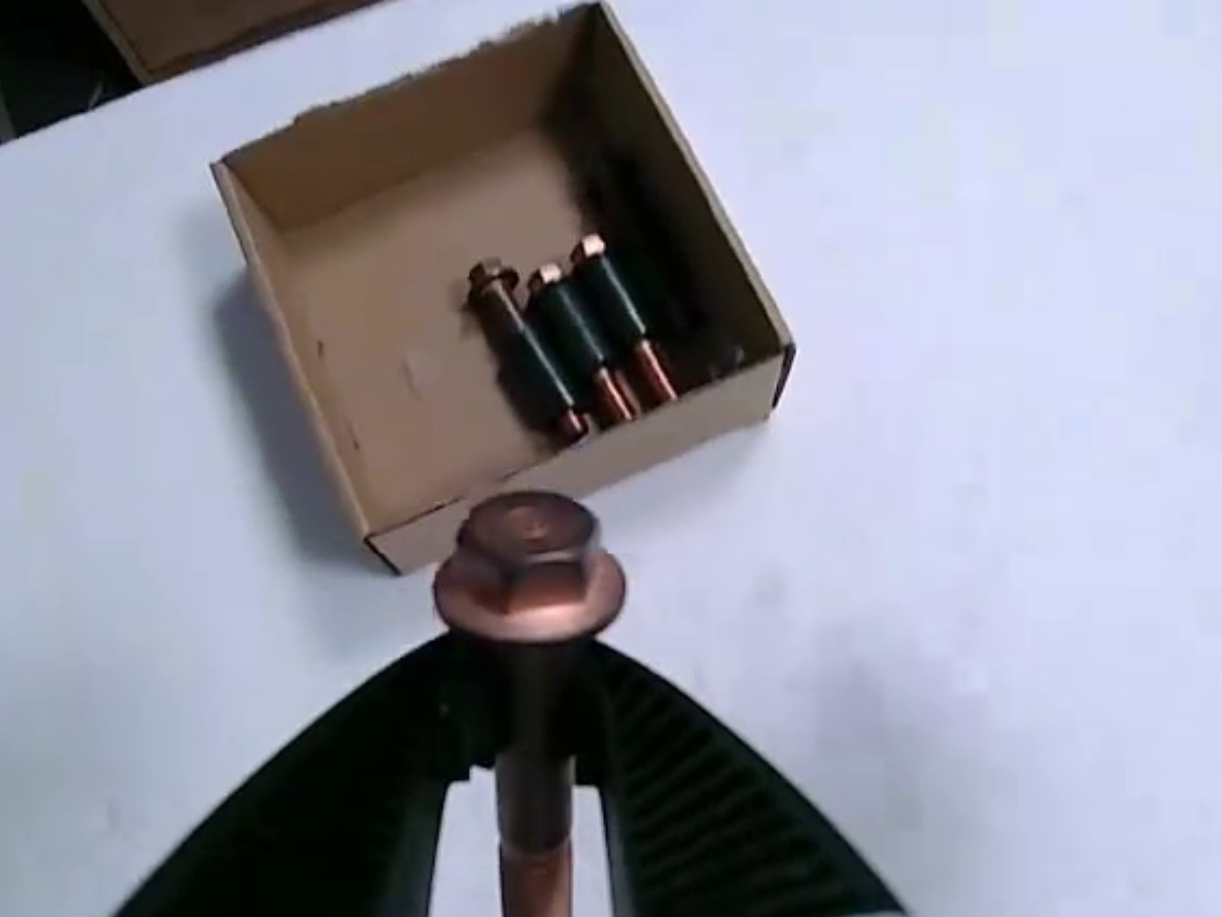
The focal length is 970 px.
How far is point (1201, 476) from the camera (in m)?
0.344
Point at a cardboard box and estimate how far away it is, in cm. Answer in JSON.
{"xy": [368, 325], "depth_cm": 38.1}
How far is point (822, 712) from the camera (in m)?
0.329
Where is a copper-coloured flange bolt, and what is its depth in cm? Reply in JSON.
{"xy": [530, 736], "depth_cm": 12.9}
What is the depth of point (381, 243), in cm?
39.1
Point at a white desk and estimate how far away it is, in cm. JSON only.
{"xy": [1006, 649], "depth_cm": 33.1}
